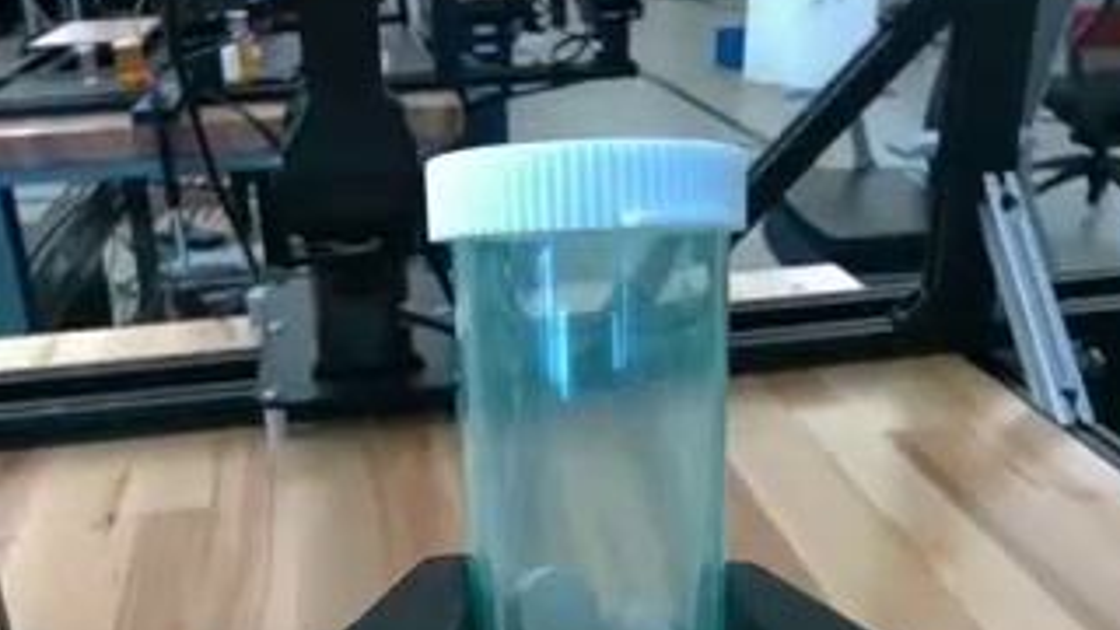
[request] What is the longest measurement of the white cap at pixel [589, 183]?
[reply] Around 2.6 cm
